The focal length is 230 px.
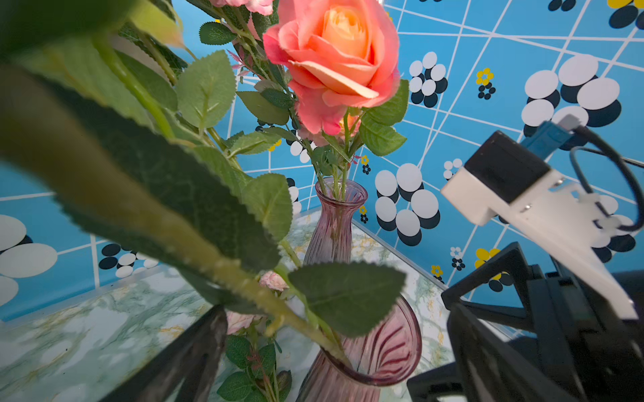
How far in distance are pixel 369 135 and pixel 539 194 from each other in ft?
0.432

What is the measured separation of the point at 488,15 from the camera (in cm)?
46.5

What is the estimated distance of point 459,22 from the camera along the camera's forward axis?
1.649ft

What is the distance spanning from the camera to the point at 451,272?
0.615 metres

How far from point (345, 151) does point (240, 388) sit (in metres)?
0.316

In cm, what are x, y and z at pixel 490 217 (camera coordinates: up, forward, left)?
(-1.5, 12.6, -8.8)

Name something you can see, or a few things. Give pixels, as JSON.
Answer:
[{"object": "stem", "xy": [209, 257]}]

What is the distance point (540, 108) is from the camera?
0.435m

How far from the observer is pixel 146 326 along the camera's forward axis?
36.4 centimetres

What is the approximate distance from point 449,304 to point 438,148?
0.453 m

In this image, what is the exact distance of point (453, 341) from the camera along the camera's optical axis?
9.0 cm

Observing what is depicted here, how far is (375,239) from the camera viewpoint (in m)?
0.686

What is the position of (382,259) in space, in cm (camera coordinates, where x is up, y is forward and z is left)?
(-17.6, 60.6, -13.4)

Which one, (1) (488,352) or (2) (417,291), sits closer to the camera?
(1) (488,352)

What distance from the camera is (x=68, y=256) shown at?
0.387 meters

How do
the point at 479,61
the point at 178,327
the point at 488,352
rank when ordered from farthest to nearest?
the point at 479,61, the point at 178,327, the point at 488,352

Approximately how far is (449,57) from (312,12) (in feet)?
1.760

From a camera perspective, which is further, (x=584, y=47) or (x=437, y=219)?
(x=437, y=219)
